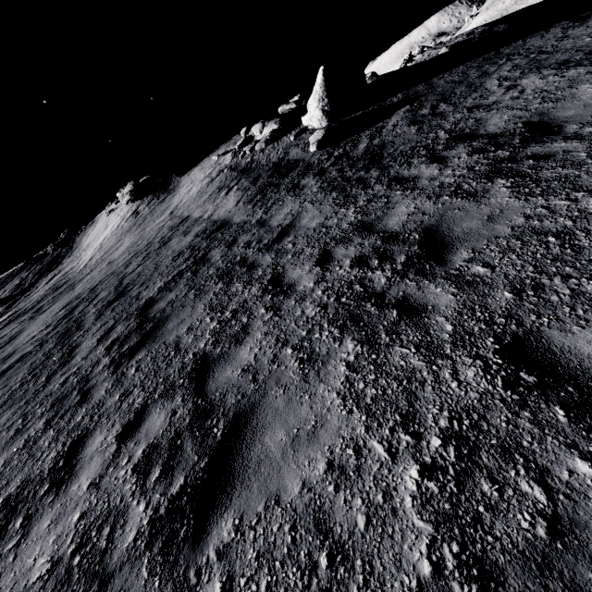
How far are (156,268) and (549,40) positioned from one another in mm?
15801

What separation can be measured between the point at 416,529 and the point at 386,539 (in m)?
0.22

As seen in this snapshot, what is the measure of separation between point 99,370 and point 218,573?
5.12 m

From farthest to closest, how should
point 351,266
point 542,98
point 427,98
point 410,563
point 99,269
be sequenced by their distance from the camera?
point 99,269 → point 427,98 → point 542,98 → point 351,266 → point 410,563

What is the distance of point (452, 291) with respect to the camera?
3576mm

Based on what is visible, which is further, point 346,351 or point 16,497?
point 16,497

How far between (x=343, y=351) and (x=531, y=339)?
5.97 feet

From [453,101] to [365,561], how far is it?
41.0 feet

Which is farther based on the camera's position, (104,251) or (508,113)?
(104,251)

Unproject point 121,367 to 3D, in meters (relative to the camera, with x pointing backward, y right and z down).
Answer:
(-5.75, -3.39, 1.39)

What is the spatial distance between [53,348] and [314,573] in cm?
942

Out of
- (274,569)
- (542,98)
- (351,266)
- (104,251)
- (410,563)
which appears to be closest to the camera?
(410,563)

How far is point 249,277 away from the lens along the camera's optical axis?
6539mm

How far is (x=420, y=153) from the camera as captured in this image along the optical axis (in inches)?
316

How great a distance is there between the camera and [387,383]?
2.98 m

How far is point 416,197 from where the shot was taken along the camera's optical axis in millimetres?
6023

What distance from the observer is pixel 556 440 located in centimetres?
206

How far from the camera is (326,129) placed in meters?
12.4

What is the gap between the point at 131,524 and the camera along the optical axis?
2.98 meters

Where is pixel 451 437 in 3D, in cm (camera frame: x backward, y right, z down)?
(-235, 124, 113)

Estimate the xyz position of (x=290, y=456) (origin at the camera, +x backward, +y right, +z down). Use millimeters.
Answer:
(-2811, -48, 1524)

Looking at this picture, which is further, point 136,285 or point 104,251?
point 104,251

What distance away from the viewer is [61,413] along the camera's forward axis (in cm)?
535
